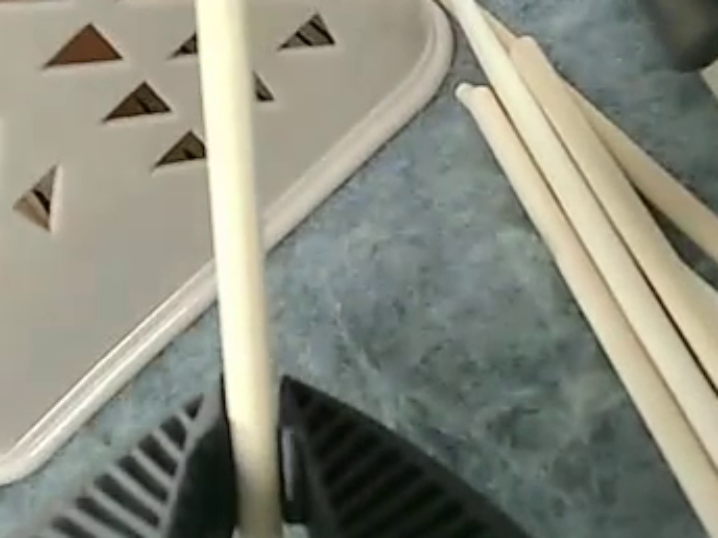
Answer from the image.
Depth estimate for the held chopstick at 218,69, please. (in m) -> Approx. 0.104 metres.
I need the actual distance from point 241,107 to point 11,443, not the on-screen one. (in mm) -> Approx. 115 millimetres.
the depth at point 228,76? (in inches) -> Approx. 4.1 inches.
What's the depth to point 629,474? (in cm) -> Approx. 15.5 centimetres.
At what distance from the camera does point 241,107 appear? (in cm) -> Approx. 10.6 centimetres.
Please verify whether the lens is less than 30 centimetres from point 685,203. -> Yes.
